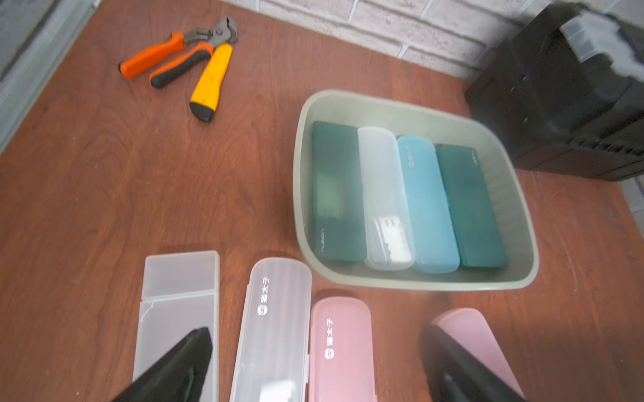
- Would you say the dark green case at (481, 252) is left or right of the gripper?
- Right
- Would you say the light-blue case at (434, 239) is left or right of the gripper?
- Right
- Would you say the storage box at (334, 106) is left or right of the gripper?
- Right
- How far ahead of your fingertips is the dark green case at (481, 252), counting only the way the gripper faces?
- 20.6 cm
- gripper pushed 17 cm where it points... still short of the storage box at (334, 106)?
- Yes
- How far forward must the end effector still travel before its fingertips draw even with the light-blue case at (434, 239)?
- 21.3 cm
